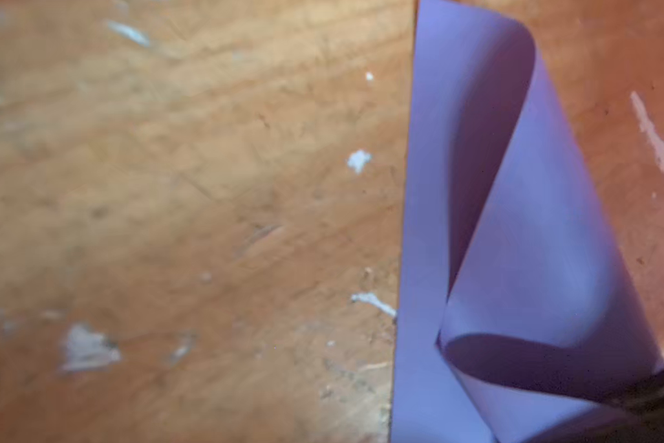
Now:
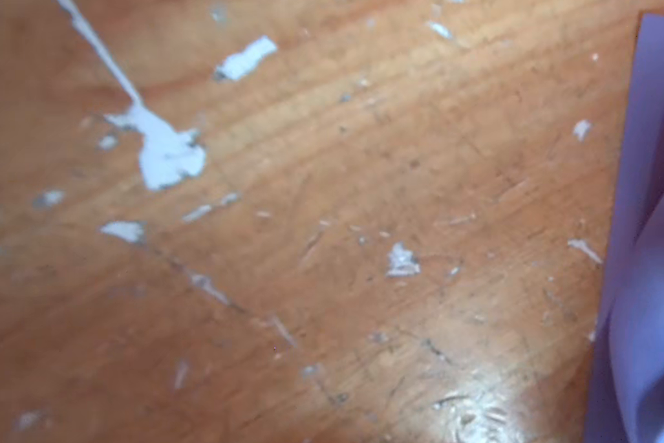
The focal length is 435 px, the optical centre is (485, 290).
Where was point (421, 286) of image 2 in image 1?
[124, 379]
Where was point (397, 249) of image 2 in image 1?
[78, 332]
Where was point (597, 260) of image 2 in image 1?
[393, 314]
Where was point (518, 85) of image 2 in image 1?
[263, 109]
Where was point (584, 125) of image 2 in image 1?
[361, 156]
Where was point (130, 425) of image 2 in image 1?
out of view
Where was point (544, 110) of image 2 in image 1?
[304, 140]
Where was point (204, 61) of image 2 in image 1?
out of view
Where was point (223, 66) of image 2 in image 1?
out of view
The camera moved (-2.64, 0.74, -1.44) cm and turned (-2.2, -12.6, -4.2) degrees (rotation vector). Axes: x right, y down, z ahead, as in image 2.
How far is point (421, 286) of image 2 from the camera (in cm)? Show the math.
In image 1: (124, 379)
Lens distortion: small
Without the rotation = (124, 379) rotated by (2.2, 12.6, 4.2) degrees = (260, 331)
Parallax in x = 260 - 421 = -161 px
Pixels from centre = 260 - 485 = -225 px
Depth = (focal length * move right - pixels from centre * move ahead) / parallax = (435 * (-2.64) - (-225) * (-1.44)) / (-161) = (-1148.4 - 324) / (-161) = -1472.4 / (-161) = 9.1 cm
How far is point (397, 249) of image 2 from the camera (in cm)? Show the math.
In image 1: (78, 332)
Lens distortion: small
Without the rotation = (78, 332) rotated by (2.2, 12.6, 4.2) degrees = (228, 288)
Parallax in x = 228 - 397 = -169 px
Pixels from centre = 228 - 485 = -257 px
Depth = (focal length * move right - pixels from centre * move ahead) / parallax = (435 * (-2.64) - (-257) * (-1.44)) / (-169) = (-1148.4 - 370.08) / (-169) = -1518.48 / (-169) = 9.0 cm
